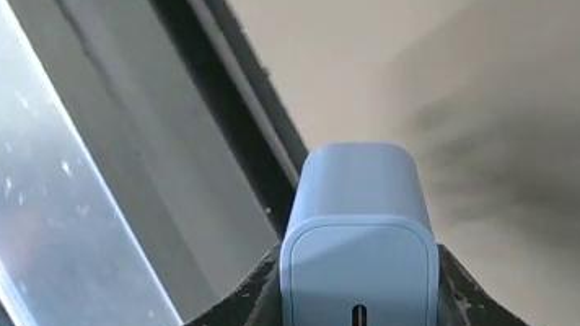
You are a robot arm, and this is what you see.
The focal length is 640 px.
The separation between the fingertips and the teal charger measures 4.0 centimeters.
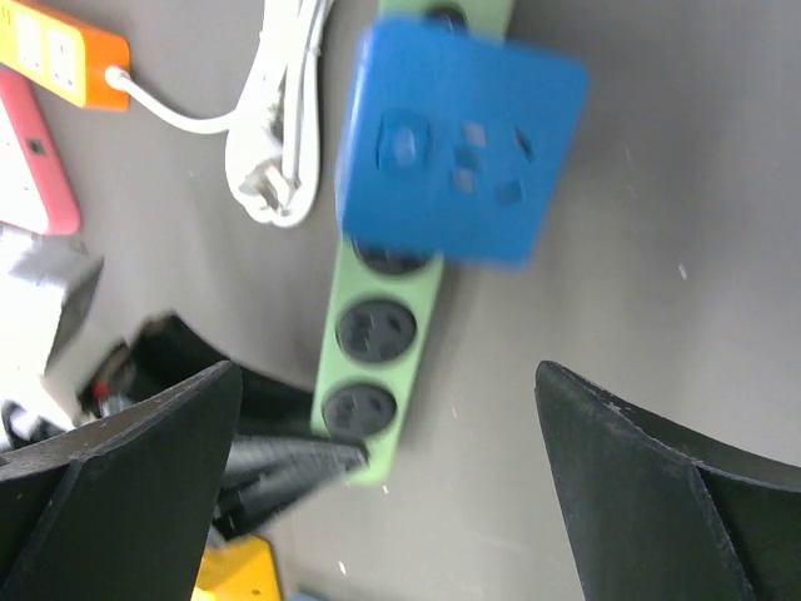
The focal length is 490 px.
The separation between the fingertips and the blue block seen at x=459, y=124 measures 7.3 centimeters.
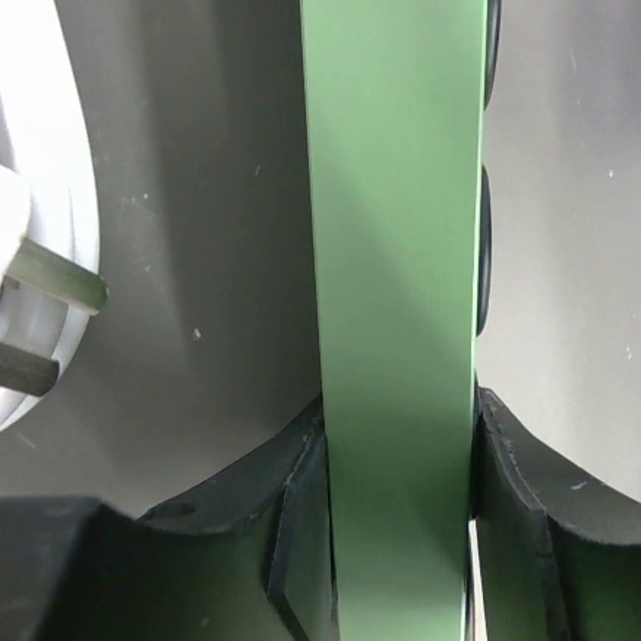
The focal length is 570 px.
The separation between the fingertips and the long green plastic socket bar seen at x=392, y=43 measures 8.9 centimeters.
